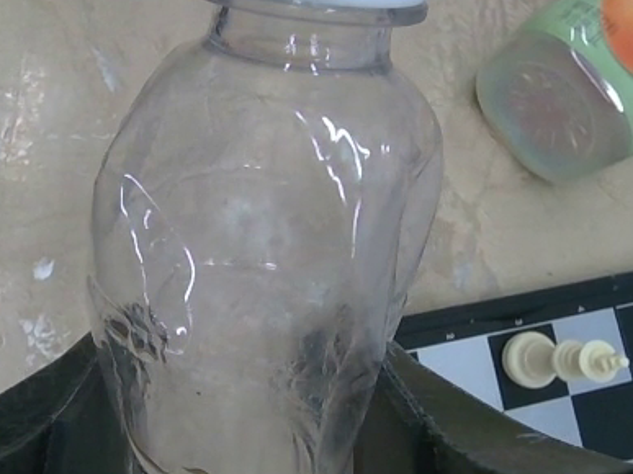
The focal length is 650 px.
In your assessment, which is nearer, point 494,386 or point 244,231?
point 244,231

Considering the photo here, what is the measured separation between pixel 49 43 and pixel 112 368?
254 mm

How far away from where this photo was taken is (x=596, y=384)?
0.32 metres

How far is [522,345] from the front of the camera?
0.995ft

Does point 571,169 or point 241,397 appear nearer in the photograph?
point 241,397

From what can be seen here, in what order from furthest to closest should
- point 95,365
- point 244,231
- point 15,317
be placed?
point 15,317 → point 95,365 → point 244,231

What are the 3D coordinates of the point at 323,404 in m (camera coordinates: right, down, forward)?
(0.001, 0.023, 0.087)

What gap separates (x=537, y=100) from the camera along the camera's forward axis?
0.32 metres

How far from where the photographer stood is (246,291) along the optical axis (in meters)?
0.08

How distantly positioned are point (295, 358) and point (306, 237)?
0.63 inches

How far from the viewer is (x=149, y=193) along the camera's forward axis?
3.34 inches

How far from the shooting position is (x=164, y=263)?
0.276 ft

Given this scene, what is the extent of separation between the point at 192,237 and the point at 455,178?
0.911ft

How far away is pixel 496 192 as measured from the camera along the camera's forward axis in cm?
35.0

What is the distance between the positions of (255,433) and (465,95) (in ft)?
0.99

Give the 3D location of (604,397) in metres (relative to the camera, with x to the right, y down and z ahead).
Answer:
(0.137, 0.077, 0.321)

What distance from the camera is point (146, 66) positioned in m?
0.31

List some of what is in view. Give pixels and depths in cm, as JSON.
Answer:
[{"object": "white-green-orange label", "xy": [625, 41], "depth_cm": 28.6}]
